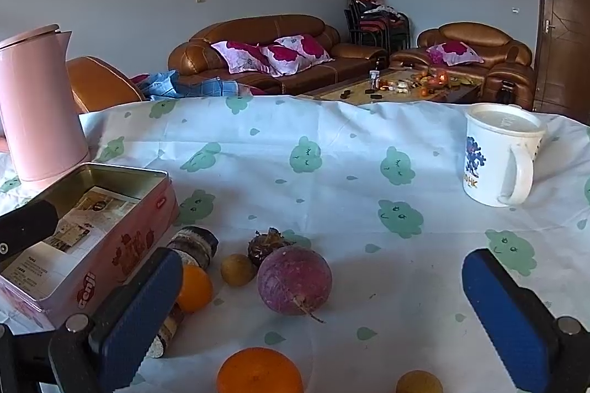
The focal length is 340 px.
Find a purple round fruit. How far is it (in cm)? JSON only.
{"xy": [294, 280], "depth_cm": 20.8}
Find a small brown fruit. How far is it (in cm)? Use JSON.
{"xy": [235, 270], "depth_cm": 24.5}
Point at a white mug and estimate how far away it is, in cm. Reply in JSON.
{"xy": [505, 135], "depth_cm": 30.7}
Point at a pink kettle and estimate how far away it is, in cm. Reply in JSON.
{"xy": [46, 143], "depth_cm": 37.3}
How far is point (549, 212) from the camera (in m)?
0.32
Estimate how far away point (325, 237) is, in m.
0.31
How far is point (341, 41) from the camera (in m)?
4.29
